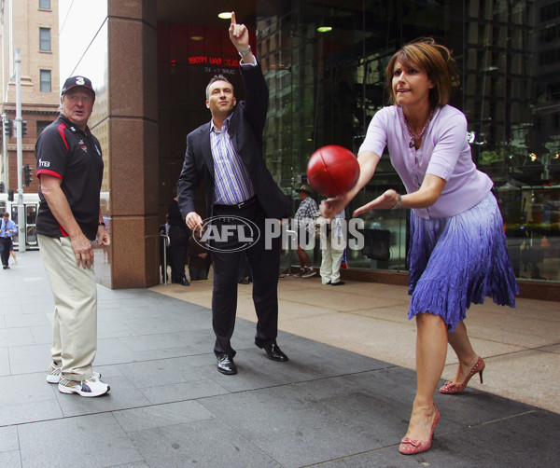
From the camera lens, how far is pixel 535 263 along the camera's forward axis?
819 cm

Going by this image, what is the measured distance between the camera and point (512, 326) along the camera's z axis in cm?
571

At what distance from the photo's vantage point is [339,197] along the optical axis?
2299mm

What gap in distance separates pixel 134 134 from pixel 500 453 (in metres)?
8.30

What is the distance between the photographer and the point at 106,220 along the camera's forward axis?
9.78 meters

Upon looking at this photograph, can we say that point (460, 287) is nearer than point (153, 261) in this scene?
Yes

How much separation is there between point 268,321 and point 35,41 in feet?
192

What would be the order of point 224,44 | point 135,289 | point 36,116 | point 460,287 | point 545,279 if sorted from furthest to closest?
point 36,116
point 224,44
point 135,289
point 545,279
point 460,287

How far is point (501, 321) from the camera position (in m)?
6.03

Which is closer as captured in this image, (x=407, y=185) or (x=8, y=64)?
(x=407, y=185)

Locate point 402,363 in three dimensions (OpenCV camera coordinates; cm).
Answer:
(98, 103, 426)

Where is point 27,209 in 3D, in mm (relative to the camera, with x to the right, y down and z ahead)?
(-13511, -1324, 28531)

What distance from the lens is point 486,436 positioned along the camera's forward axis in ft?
9.14

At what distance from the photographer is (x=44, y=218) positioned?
354cm

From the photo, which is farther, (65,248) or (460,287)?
(65,248)

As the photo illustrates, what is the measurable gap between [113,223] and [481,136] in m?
6.50

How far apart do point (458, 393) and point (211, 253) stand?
2157mm

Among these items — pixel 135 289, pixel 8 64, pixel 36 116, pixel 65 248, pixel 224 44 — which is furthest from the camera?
pixel 8 64

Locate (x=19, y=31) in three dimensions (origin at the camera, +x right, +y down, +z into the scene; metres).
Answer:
(-26.09, -20.30, 53.31)

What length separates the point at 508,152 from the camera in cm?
858

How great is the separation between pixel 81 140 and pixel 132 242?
6.06 meters

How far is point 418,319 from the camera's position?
9.23 ft

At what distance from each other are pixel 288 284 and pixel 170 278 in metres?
2.48
